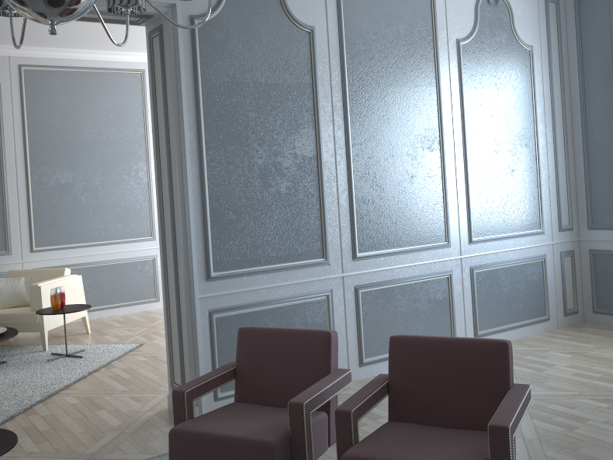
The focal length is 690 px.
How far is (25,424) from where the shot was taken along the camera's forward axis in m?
3.84

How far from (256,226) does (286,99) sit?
0.77 m

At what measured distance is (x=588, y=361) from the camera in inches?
176

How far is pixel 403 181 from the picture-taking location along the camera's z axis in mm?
4515

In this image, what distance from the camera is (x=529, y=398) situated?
2471 millimetres

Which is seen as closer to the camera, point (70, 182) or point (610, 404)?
point (610, 404)

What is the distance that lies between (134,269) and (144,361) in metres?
2.29

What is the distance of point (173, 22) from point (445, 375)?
5.16 feet

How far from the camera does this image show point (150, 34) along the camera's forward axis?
3.75 meters

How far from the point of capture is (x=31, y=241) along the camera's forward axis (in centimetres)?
667

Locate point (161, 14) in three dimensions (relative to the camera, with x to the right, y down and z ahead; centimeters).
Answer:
(-38, -57, 178)

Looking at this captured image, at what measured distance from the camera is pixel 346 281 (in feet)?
14.0

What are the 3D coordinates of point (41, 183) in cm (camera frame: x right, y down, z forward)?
(-262, -46, 672)

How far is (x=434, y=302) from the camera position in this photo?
4.68 m

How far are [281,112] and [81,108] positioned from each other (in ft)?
12.1

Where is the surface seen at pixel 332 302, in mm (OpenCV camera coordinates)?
(157, 441, 4216)

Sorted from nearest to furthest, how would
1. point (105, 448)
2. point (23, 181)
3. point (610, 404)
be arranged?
1. point (105, 448)
2. point (610, 404)
3. point (23, 181)

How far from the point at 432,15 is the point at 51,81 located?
13.1ft

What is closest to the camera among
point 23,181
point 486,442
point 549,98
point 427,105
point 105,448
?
point 486,442

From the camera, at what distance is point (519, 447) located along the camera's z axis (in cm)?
315

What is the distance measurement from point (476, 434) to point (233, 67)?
2.34 metres

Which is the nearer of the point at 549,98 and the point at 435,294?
the point at 435,294

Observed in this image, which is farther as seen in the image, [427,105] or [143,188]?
[143,188]
